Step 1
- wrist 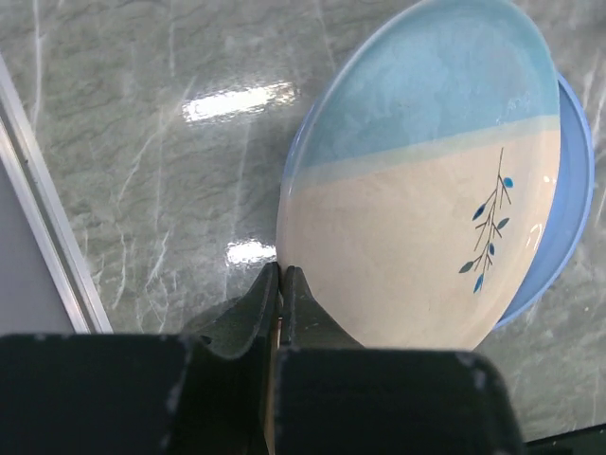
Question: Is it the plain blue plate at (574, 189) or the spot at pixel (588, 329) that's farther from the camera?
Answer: the spot at pixel (588, 329)

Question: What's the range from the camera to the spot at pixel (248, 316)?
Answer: ~4 in

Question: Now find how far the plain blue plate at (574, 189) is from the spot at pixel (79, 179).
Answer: ~13 in

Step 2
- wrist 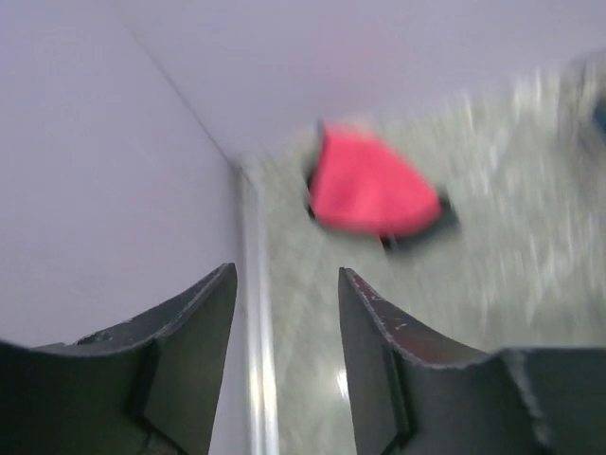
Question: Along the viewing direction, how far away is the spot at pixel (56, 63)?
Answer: ~12 in

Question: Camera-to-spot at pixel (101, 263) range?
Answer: ~12 in

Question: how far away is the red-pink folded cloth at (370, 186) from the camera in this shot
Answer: ~20 in

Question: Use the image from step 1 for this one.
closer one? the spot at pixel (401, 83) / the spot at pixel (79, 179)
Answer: the spot at pixel (401, 83)

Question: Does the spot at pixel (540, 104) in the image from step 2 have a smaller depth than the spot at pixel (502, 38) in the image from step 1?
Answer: no

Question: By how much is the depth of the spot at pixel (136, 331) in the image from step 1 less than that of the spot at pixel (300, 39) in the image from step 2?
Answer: 8 in

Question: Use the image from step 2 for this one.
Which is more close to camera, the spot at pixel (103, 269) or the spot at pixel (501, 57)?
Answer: the spot at pixel (103, 269)

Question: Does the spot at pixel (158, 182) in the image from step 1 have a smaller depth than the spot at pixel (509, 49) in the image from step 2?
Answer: yes

